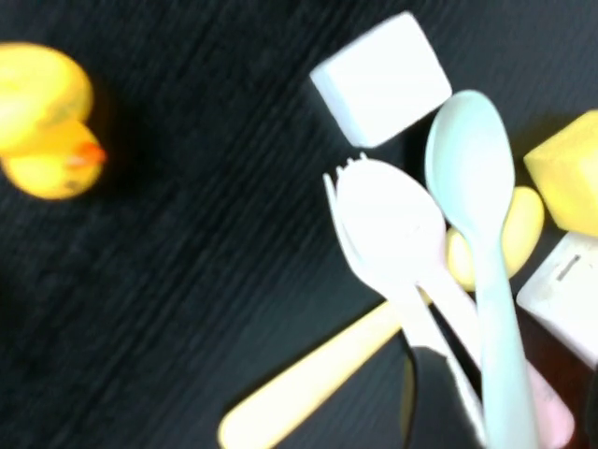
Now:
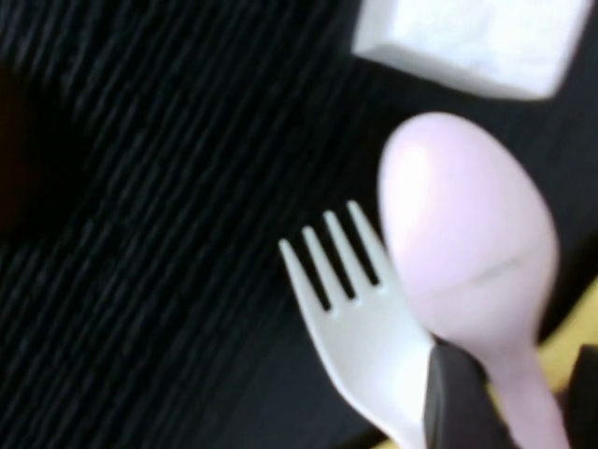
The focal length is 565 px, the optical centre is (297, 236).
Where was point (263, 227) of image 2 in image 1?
[260, 189]
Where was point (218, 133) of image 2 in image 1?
[237, 131]
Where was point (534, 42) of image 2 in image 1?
[408, 90]
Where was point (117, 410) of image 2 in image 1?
[161, 300]
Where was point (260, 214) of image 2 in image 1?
[258, 181]
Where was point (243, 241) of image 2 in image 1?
[247, 196]
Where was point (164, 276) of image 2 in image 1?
[199, 214]
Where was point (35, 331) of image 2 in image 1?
[117, 244]
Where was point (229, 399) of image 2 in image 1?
[231, 298]
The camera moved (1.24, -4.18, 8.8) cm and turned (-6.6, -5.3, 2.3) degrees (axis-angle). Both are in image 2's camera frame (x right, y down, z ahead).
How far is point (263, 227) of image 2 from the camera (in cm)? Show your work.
Same point in image 1: (260, 189)
Lens distortion: small
Without the rotation = (260, 189) rotated by (6.6, 5.3, -2.3) degrees = (309, 123)
Parallax in y = 123 - 227 = -104 px
Pixels from centre = 123 - 236 = -113 px
Depth = (focal length × move down - pixels from centre × move ahead) / parallax = (565 × (-4.18) - (-113) × 8.8) / (-104) = (-2361.7 - (-994.4)) / (-104) = -1367.3 / (-104) = 13.1 cm
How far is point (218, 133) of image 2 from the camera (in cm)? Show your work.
Same point in image 1: (237, 131)
Lens distortion: small
Without the rotation = (237, 131) rotated by (6.6, 5.3, -2.3) degrees = (283, 64)
Parallax in y = 64 - 133 = -69 px
Pixels from centre = 64 - 236 = -172 px
Depth = (focal length × move down - pixels from centre × move ahead) / parallax = (565 × (-4.18) - (-172) × 8.8) / (-69) = (-2361.7 - (-1513.6)) / (-69) = -848.1 / (-69) = 12.3 cm
